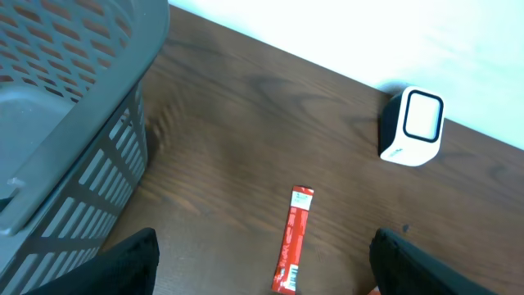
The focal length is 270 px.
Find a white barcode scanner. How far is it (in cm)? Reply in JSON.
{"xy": [412, 119], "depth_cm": 45.4}
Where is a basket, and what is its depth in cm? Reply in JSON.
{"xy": [80, 45], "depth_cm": 24.7}
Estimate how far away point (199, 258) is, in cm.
36.7
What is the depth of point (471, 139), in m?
0.572
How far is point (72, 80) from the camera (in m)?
0.321
